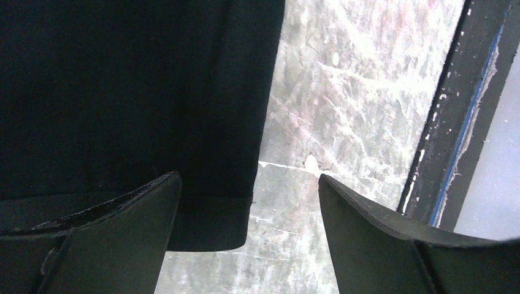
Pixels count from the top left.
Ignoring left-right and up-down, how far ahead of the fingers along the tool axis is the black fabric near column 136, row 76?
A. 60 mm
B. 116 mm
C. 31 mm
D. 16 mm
C

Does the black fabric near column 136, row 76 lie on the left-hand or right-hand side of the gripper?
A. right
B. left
B

